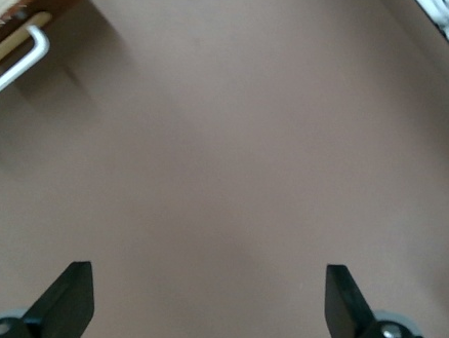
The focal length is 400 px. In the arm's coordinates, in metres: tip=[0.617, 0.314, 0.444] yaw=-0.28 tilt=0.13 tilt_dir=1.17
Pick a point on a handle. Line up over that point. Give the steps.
Handle: pixel (42, 45)
Spot straight below the gripper: (225, 172)
Offset right in the picture ≈ -0.209 m
Offset up in the picture ≈ 0.163 m
Picture right, in the arm's axes = (cos(yaw), sin(yaw)) = (cos(-0.28), sin(-0.28)) = (0.961, -0.276)
Picture up, in the arm's axes = (-sin(yaw), cos(yaw)) = (0.276, 0.961)
Move = offset right × picture right + offset up × picture up = -0.209 × (0.961, -0.276) + 0.163 × (0.276, 0.961) = (-0.156, 0.214) m
Goal = tip + move = (0.617, 0.314) + (-0.156, 0.214) = (0.461, 0.528) m
Length of the move = √((-0.156)² + 0.214²) = 0.265 m
Lined up to begin with (within 0.02 m)? 0.265 ≥ 0.02, so no
